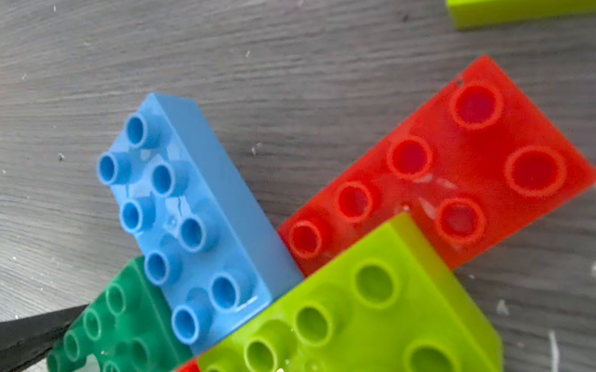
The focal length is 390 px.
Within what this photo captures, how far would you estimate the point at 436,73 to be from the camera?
11.0cm

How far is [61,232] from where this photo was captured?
19.1 cm

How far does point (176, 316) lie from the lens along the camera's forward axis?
0.301 ft

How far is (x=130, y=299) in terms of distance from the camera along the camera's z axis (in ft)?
0.329

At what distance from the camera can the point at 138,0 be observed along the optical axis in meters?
0.156

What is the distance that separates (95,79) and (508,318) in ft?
0.593

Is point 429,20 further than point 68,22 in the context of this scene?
No

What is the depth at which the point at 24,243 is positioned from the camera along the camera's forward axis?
8.22 inches

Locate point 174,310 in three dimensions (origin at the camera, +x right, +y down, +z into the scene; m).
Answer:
(-0.031, 0.029, 0.092)

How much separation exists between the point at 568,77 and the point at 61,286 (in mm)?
225

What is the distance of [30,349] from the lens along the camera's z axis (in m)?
0.117

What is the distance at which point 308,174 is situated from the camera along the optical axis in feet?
0.420

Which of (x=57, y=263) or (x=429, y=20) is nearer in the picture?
(x=429, y=20)

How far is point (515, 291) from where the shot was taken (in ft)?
0.349

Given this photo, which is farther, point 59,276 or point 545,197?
point 59,276

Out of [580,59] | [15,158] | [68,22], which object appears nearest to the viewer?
[580,59]

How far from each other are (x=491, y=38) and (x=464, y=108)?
1.47 inches

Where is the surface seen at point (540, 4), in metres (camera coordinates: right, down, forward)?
(0.051, -0.036, 0.091)

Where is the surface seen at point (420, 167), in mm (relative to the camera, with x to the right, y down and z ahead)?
(24, -4, 81)

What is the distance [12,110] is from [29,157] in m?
0.031

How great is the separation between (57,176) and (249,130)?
12.4cm

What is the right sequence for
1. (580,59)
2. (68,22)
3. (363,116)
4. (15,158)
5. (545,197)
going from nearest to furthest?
(545,197) → (580,59) → (363,116) → (68,22) → (15,158)

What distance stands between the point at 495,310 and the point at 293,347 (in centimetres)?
5.8
